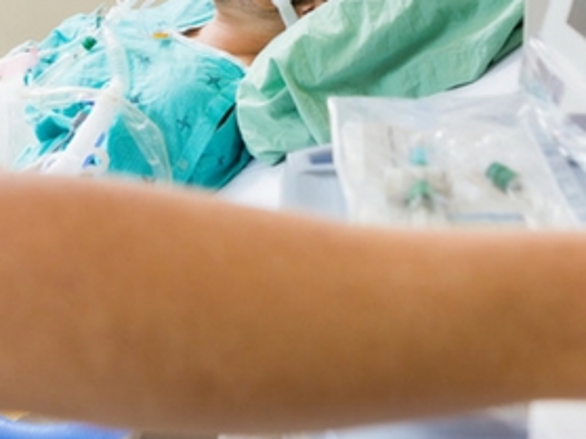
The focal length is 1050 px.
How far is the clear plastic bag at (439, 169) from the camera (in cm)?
70.5
